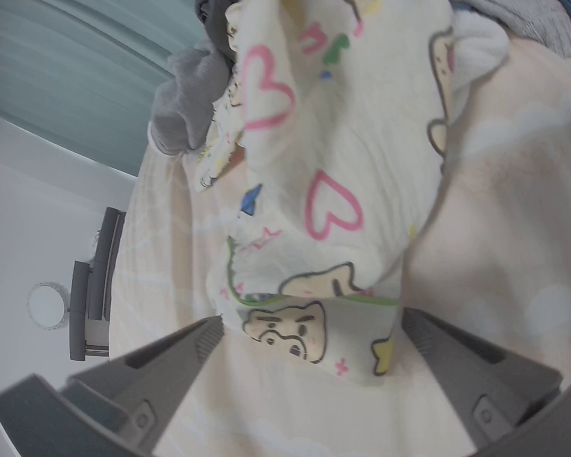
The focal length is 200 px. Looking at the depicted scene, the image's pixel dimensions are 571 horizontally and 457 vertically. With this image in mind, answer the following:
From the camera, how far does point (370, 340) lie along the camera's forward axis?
0.224ft

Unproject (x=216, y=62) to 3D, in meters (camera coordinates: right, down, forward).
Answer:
(-0.084, -0.186, 0.181)

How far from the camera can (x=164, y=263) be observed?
250 mm

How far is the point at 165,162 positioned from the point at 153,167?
18.7 cm

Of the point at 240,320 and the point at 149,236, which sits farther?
the point at 149,236

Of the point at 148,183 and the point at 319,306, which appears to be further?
the point at 148,183

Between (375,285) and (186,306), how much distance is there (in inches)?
6.09

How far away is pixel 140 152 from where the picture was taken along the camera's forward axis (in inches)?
70.69

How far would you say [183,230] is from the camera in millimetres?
214

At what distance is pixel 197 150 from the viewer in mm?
264

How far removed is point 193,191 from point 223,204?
0.09 meters

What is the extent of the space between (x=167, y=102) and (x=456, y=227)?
285mm

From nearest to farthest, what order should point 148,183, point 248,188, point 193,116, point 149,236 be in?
1. point 248,188
2. point 193,116
3. point 149,236
4. point 148,183

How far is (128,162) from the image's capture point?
1.91 meters

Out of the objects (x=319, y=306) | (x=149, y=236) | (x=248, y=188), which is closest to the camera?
(x=319, y=306)

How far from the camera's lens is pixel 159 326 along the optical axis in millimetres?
227

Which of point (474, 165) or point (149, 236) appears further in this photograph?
point (149, 236)

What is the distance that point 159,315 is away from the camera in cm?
23.3

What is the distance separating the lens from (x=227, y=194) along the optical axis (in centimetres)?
17.6

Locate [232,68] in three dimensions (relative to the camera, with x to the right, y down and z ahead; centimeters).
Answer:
(-7.0, -19.3, 20.0)

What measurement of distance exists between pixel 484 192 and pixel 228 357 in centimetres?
17.0

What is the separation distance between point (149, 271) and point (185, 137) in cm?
22.0

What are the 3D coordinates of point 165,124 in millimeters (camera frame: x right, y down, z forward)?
(-156, -129, 217)
